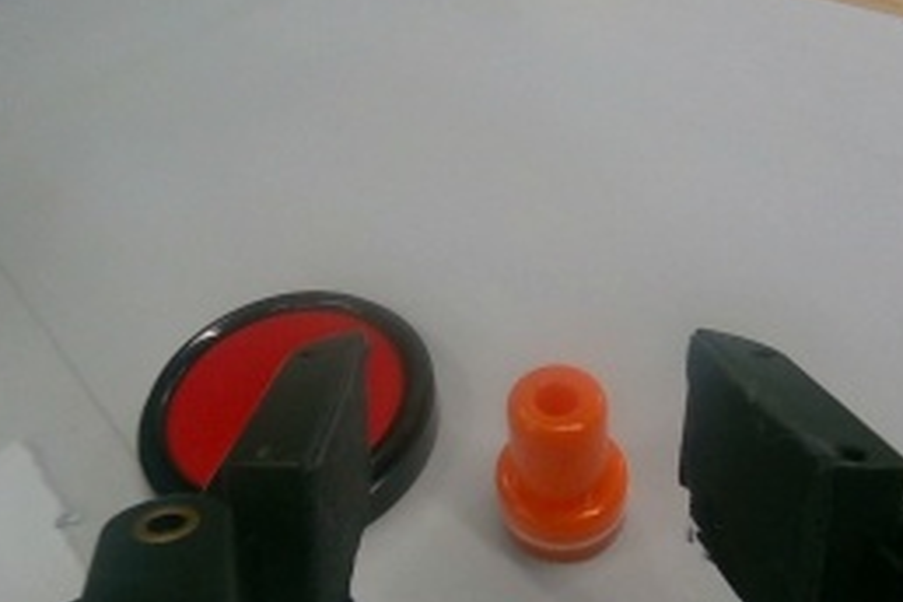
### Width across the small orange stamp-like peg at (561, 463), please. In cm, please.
About 2.5 centimeters, judging by the image.

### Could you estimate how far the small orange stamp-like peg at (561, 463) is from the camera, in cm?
Looks like 13.7 centimeters.

